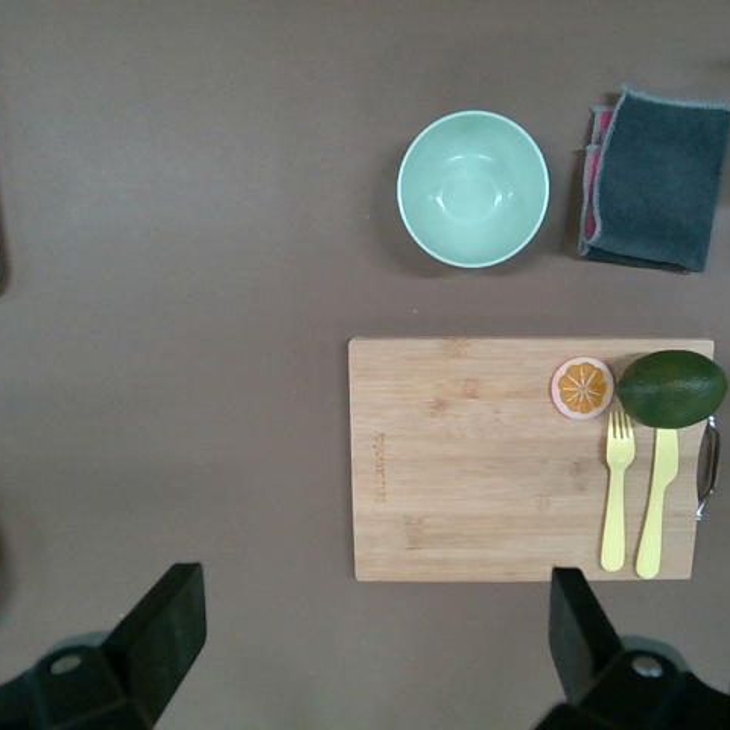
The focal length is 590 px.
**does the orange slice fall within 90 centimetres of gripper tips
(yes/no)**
Yes.

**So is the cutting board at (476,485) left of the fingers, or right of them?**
Right.

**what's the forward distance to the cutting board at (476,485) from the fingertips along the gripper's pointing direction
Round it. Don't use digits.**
Thirty-eight centimetres.

